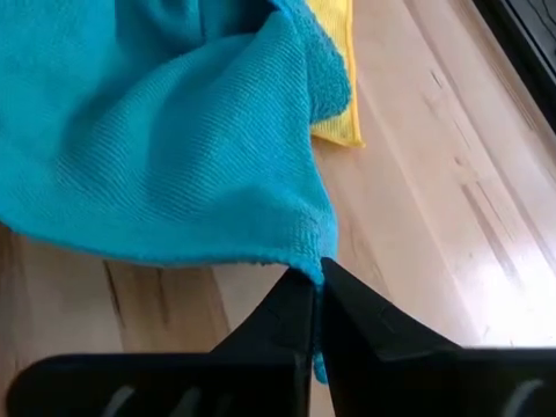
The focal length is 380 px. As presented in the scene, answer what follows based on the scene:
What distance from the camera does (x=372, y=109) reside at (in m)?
0.254

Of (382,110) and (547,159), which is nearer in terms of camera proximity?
(382,110)

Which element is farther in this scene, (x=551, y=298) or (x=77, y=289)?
(x=551, y=298)

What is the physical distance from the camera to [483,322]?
21.7 cm

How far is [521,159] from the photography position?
295 millimetres

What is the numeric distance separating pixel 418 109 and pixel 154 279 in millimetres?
217

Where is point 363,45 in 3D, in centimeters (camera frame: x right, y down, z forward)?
(6.3, -12.1, 27.7)

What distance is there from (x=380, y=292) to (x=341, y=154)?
3.32 inches

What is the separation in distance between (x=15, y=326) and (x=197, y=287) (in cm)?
6.9

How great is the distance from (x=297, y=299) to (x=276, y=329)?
13 millimetres

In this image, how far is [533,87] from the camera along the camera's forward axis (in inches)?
13.36

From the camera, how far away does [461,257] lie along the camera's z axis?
0.231 m

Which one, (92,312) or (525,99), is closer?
(92,312)

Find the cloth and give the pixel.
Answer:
(137, 139)

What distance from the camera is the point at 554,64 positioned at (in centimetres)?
33.8

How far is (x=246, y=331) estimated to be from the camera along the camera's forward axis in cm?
6.4

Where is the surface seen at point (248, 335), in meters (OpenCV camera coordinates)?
(-0.005, 0.021, 0.062)

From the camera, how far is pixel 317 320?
8.8 centimetres
